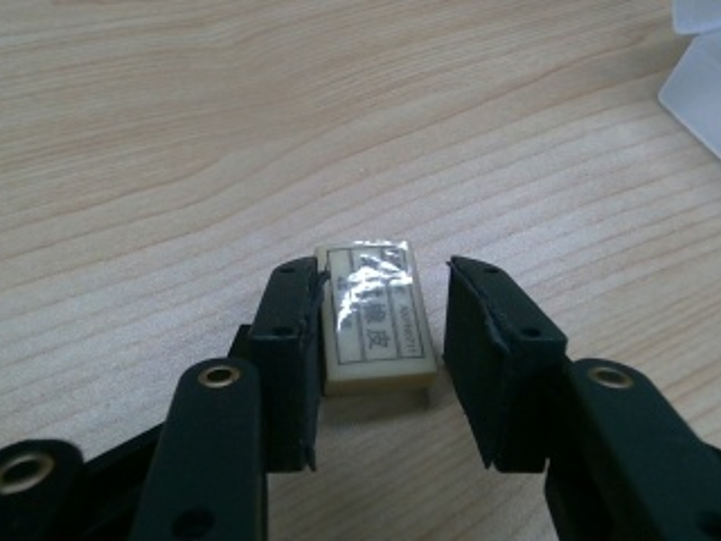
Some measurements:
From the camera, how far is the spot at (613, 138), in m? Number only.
0.153
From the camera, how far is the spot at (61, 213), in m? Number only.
0.126
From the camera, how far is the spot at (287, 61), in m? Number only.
0.161
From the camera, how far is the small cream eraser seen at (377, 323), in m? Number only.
0.089
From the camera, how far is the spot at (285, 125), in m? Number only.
0.147
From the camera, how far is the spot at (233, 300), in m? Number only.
0.117
